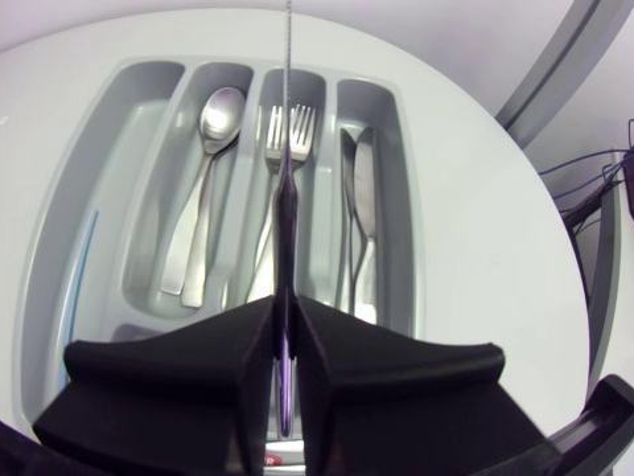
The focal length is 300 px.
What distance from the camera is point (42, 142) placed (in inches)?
8.95

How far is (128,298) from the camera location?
6.16 inches

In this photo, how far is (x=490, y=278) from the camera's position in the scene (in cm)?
26.0

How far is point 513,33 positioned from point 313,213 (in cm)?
60.0

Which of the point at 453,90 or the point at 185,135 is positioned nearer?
the point at 185,135

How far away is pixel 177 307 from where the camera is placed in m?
0.20

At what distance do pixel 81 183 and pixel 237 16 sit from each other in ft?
1.19

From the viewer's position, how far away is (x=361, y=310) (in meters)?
0.22

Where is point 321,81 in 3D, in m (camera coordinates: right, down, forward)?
(0.006, -0.140, 0.244)

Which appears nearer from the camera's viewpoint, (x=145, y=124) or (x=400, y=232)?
(x=400, y=232)

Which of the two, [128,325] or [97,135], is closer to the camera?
[128,325]

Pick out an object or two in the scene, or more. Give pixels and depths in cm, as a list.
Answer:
- knife (357, 198): 25.4 cm
- spoon (209, 185): 23.5 cm

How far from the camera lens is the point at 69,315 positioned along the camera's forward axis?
0.567ft

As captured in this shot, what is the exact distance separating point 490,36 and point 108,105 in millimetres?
658

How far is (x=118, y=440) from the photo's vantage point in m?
0.03

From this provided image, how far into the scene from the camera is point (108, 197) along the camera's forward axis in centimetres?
22.0

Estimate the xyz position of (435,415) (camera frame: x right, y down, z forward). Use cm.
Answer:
(2.0, 2.9, 4.0)

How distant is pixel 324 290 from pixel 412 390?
159 millimetres
